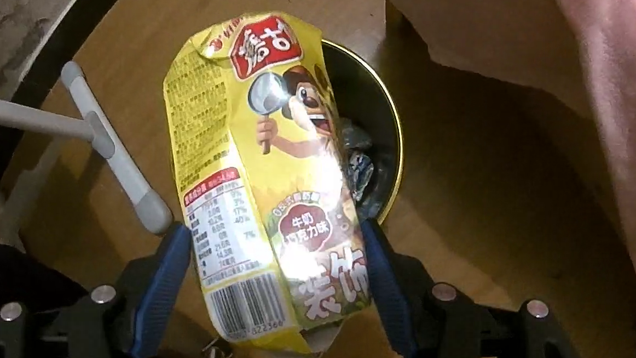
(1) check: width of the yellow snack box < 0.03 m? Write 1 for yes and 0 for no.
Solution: 0
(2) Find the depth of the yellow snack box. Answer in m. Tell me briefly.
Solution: Somewhere near 0.112 m.
